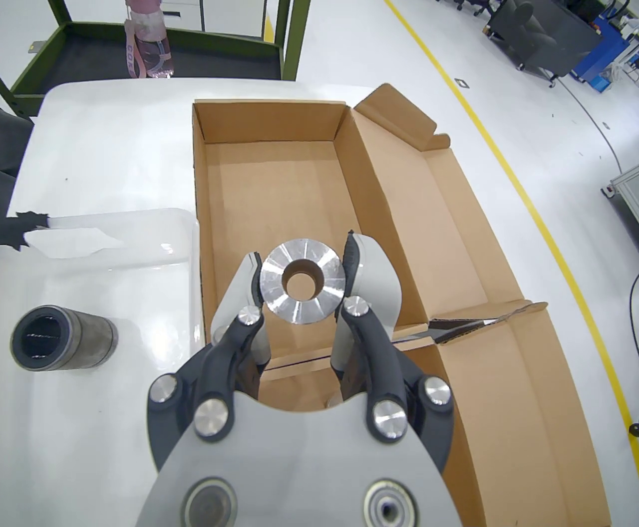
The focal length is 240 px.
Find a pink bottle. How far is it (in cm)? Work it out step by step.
Position in the image: (147, 43)
Endpoints: (126, 39), (167, 37)
Apparent size = √((167 - 126)² + (39 - 37)²) = 41 px
Physical size ≈ 10.1 cm
Distance from the camera = focal length × physical size / apparent size = 240 × 10.1 / 41 = 59.1 cm
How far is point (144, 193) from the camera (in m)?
0.31
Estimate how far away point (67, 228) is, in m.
0.19
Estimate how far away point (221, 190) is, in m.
0.33
